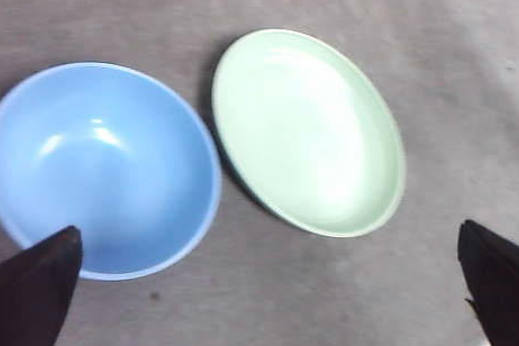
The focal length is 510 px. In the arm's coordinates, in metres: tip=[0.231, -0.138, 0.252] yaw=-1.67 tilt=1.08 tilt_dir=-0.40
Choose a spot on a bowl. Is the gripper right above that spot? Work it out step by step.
Bowl: at (92, 147)
Where the gripper would land: below the image
Offset right in the image ~ -0.023 m
Offset up in the image ~ 0.142 m
Image right, in the arm's axes = (cos(yaw), sin(yaw)) = (cos(-1.67), sin(-1.67)) = (-0.099, -0.995)
Image up, in the arm's axes = (-sin(yaw), cos(yaw)) = (0.995, -0.099)
Move = offset right * image right + offset up * image up = -0.023 * (-0.099, -0.995) + 0.142 * (0.995, -0.099) = (0.144, 0.009) m
Goal = tip + move = (0.231, -0.138) + (0.144, 0.009) = (0.375, -0.129) m
Distance to move = sqrt(0.144**2 + 0.009**2) = 0.144 m
Lined up (within 0.02 m)? 0.144 >= 0.02, so no
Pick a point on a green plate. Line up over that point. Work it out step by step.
Green plate: at (310, 136)
Where the gripper would land: below the image
Offset right in the image ~ 0.158 m
Offset up in the image ~ 0.210 m
Image right, in the arm's axes = (cos(yaw), sin(yaw)) = (cos(-1.67), sin(-1.67)) = (-0.099, -0.995)
Image up, in the arm's axes = (-sin(yaw), cos(yaw)) = (0.995, -0.099)
Move = offset right * image right + offset up * image up = 0.158 * (-0.099, -0.995) + 0.210 * (0.995, -0.099) = (0.193, -0.178) m
Goal = tip + move = (0.231, -0.138) + (0.193, -0.178) = (0.424, -0.316) m
Distance to move = sqrt(0.193**2 + (-0.178)**2) = 0.263 m
Lined up before moving (within 0.02 m)? 0.263 >= 0.02, so no
